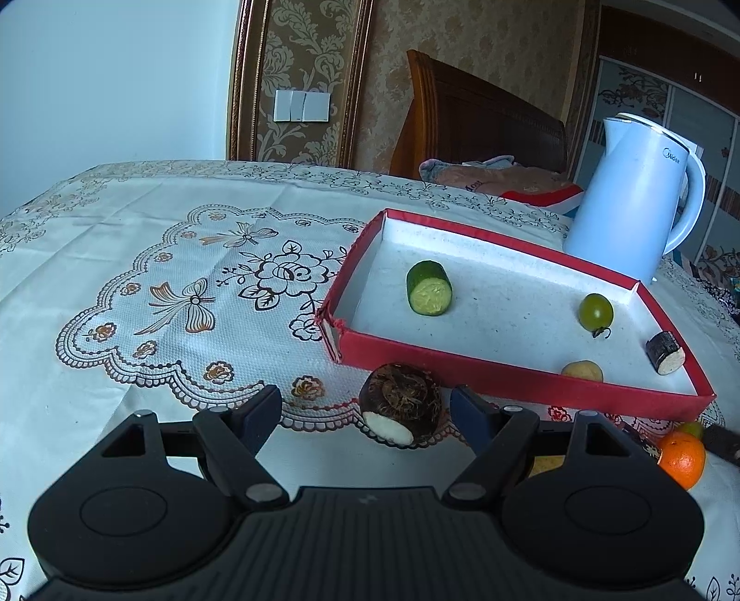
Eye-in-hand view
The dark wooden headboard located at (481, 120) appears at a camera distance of 50.7 inches.
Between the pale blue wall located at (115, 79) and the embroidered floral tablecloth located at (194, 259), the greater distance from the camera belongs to the pale blue wall.
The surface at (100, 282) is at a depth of 9.1 inches.
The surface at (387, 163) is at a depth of 48.0 inches.
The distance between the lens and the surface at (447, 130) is 45.4 inches.
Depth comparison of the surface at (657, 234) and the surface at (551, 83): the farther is the surface at (551, 83).
